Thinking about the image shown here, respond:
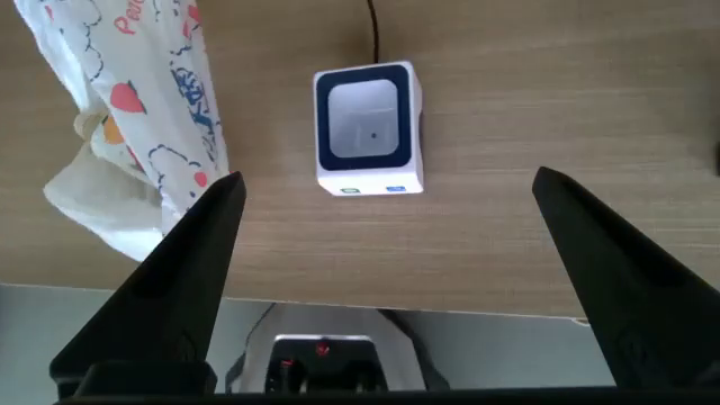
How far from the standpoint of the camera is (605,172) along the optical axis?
320mm

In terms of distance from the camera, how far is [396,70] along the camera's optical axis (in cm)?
32.4

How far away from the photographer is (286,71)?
1.386 ft

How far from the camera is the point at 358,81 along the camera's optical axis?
330mm

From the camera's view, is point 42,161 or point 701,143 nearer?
point 701,143

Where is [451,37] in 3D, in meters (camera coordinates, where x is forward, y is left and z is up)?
(0.376, -0.094, 0.167)

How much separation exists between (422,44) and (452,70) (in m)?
0.045

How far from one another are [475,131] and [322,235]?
18.3 centimetres

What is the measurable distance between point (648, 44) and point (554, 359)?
32.56 inches

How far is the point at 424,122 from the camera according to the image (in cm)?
36.9

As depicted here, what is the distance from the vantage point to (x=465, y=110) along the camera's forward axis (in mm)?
361

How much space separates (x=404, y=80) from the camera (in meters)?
0.321

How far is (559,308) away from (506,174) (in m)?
0.124

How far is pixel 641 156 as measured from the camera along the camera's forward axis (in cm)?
31.4

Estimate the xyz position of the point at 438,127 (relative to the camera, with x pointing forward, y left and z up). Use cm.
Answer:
(36.5, -7.7, 7.2)

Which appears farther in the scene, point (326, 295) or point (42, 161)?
point (42, 161)

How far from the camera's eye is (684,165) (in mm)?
305

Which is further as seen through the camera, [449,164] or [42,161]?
[42,161]

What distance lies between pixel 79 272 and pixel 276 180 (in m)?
0.285

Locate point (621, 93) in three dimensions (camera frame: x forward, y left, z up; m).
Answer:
(0.326, -0.232, 0.095)

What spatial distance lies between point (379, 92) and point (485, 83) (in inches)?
4.44
